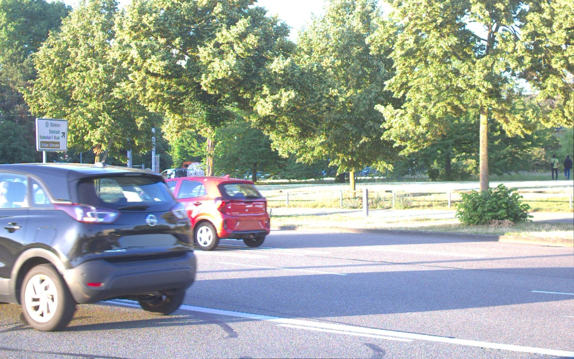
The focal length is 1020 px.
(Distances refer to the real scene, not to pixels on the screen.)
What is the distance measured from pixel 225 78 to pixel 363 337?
887 inches

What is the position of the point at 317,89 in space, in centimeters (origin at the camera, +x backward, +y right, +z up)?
(-3343, 105, 281)

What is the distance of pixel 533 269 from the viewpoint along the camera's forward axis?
658 inches

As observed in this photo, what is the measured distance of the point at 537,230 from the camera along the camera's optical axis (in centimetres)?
2513

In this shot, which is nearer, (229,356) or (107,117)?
(229,356)

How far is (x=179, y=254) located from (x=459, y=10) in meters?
17.5

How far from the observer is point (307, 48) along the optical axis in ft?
128

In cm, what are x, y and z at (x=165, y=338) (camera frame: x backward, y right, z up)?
(-948, -111, -149)

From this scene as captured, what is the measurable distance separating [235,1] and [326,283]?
20062 millimetres

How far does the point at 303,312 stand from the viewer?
36.7 ft

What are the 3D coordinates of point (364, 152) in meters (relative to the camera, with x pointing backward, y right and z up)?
(-39.13, 3.02, 0.90)

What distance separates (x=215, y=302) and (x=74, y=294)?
1.54 m

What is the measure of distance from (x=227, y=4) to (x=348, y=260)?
16.4 metres

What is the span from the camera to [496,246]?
22.0 metres

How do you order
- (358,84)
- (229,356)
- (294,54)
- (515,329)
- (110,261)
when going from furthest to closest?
(358,84), (294,54), (515,329), (110,261), (229,356)

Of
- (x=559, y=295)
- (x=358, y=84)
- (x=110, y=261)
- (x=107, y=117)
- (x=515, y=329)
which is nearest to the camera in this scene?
(x=110, y=261)

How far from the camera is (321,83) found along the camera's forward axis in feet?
109

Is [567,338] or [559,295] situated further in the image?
[559,295]

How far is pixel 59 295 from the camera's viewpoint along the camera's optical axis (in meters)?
9.59

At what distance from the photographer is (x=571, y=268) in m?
16.9

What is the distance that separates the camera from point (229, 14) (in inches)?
1280

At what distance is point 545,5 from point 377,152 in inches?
624
